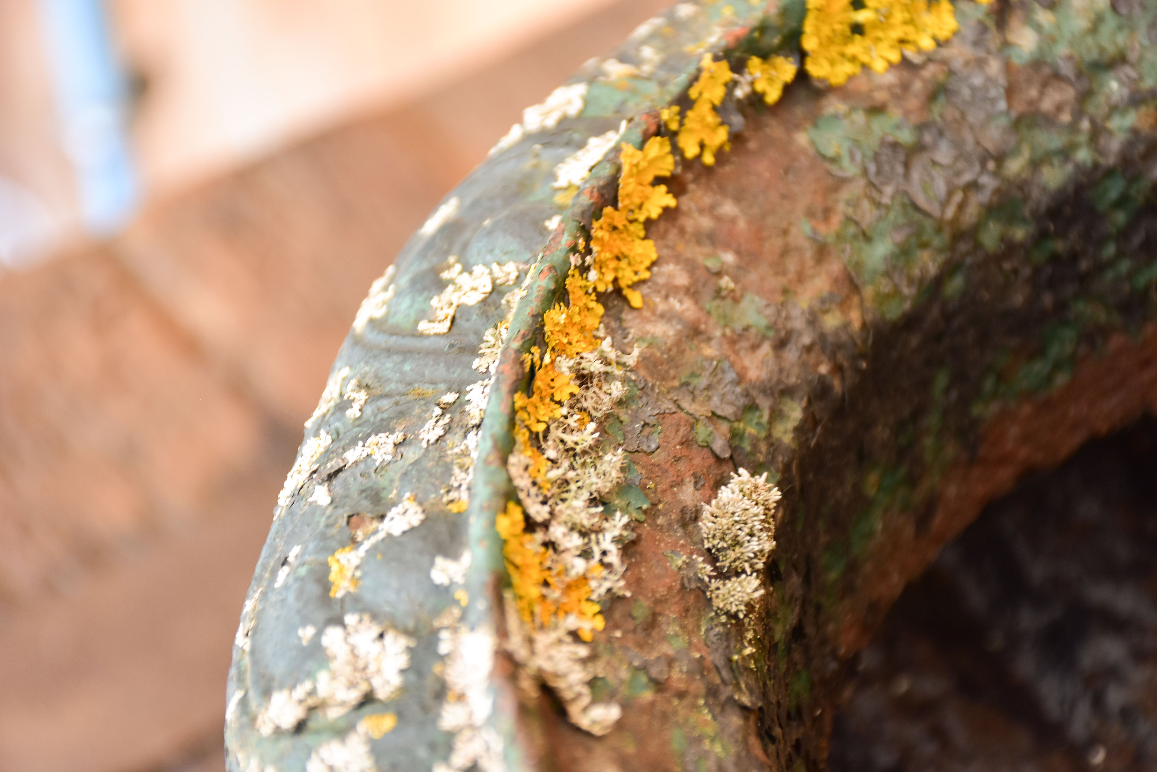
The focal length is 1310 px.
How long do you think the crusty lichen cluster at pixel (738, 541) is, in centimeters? around 2.1 cm
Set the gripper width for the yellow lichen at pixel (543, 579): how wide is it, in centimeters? around 1.1 cm
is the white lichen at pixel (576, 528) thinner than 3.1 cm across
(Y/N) Y
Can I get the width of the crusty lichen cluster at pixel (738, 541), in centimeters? around 1.1 cm
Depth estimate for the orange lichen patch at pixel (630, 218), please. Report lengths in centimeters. around 19.9 cm
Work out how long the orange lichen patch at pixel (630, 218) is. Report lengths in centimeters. around 3.4 cm
